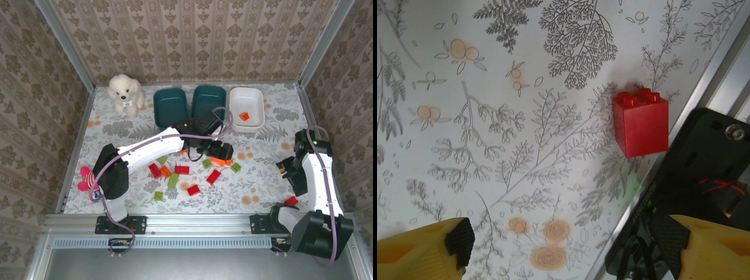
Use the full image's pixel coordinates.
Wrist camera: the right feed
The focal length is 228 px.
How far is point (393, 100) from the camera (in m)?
0.17
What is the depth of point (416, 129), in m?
0.18
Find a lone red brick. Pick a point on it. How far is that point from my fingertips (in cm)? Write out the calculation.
Where the fingertips would meet: pixel (568, 226), depth ≈ 9.3 cm
Lone red brick: pixel (640, 122), depth ≈ 15.6 cm
Ahead = object depth - fingertip depth = 15.6 - 9.3 = 6.3 cm
Right of the fingertips ≈ 5.1 cm
Down from the fingertips ≈ -4.7 cm
Distance = sqrt(ahead^2 + right^2 + down^2) = sqrt(6.3^2 + 5.1^2 + (-4.7)^2) = 9.4 cm
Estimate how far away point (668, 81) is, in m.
0.18
